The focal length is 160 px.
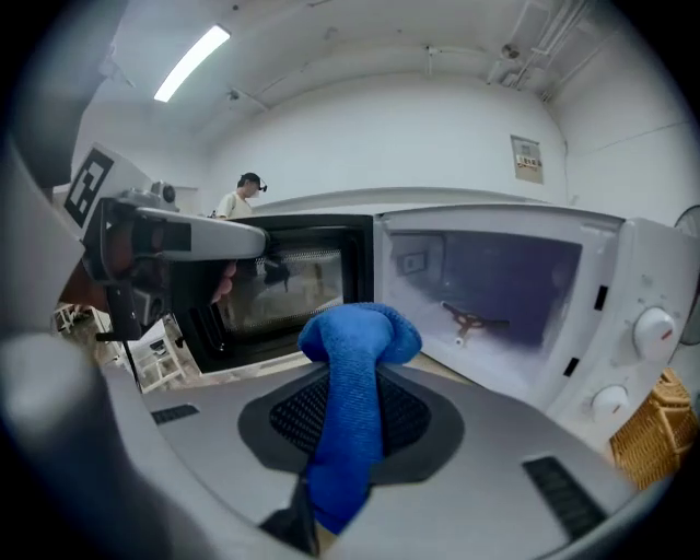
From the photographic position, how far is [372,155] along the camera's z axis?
1593 mm

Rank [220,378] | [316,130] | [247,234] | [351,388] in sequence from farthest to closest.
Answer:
[316,130] → [220,378] → [247,234] → [351,388]

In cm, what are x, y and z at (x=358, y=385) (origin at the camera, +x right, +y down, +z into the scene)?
(0.3, 5.7, 8.1)

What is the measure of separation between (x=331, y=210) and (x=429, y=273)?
1.844m

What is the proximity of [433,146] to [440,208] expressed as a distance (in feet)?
6.426

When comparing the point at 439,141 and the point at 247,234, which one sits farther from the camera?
the point at 439,141

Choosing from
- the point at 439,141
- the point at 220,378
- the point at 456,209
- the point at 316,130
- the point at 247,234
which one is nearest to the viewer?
the point at 247,234

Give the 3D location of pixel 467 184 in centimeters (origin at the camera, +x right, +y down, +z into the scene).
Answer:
(122.7, -103.8, 141.8)

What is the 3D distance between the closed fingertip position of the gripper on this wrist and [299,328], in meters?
0.199

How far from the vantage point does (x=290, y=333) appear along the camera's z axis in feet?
0.891

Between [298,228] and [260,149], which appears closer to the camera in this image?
[298,228]

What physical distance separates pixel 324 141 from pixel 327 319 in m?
2.359

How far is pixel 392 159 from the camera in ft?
5.098

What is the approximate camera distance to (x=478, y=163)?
1304mm

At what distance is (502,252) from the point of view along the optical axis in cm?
30.2

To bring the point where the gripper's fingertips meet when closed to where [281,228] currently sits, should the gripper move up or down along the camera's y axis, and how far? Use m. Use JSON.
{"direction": "up", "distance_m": 0.129}

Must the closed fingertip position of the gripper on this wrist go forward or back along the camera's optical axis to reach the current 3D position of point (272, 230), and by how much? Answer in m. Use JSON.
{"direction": "forward", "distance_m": 0.110}

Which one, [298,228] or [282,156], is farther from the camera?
[282,156]

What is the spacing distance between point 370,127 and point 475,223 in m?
2.143

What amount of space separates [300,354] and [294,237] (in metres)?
0.210

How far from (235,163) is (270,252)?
3.239 m

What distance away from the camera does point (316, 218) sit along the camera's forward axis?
242 millimetres

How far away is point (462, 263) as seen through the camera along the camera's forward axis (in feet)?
1.308

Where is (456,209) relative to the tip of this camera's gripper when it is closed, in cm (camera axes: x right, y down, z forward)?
(13.6, -14.2, 7.1)

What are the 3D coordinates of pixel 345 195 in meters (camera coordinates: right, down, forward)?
(-0.101, -1.050, 1.890)

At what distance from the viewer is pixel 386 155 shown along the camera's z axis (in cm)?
155.5

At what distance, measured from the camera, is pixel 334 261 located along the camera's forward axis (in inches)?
11.56
